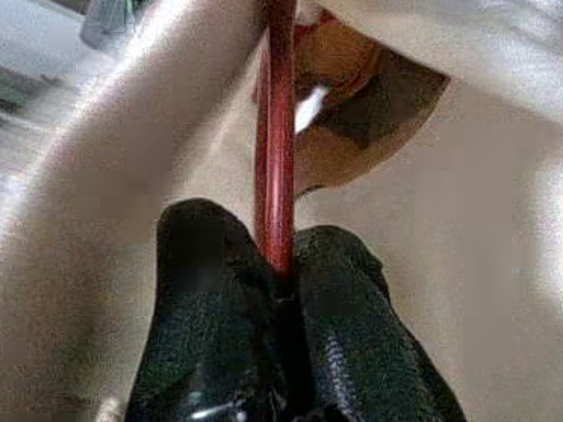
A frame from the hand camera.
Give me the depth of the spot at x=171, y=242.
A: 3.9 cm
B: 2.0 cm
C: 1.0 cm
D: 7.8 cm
D
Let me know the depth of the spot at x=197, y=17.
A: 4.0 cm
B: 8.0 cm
B
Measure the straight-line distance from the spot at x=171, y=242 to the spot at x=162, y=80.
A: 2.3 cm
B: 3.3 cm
A
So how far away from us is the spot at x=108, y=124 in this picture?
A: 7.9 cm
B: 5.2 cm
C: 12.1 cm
A
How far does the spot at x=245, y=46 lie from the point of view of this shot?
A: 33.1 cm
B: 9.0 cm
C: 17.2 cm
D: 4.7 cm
B
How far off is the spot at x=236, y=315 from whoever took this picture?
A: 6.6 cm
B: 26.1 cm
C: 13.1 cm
A
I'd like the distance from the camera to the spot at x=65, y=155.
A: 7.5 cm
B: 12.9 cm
A
